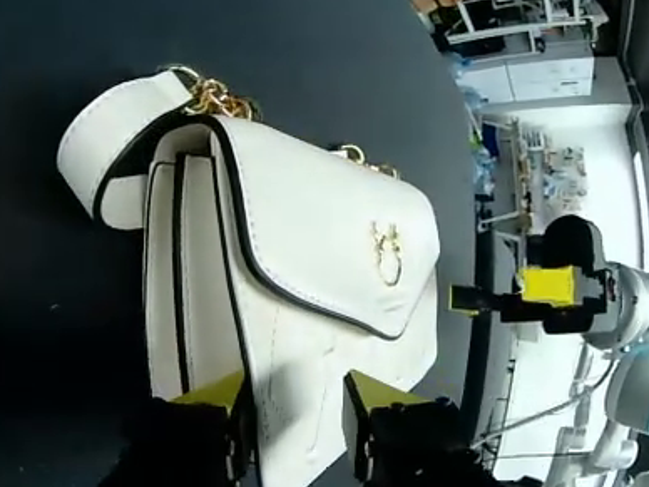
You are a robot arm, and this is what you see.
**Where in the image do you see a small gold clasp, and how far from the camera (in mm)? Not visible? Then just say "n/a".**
387,251, 158mm

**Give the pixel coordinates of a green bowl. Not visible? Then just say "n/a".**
n/a

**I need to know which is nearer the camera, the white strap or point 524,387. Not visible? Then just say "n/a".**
the white strap

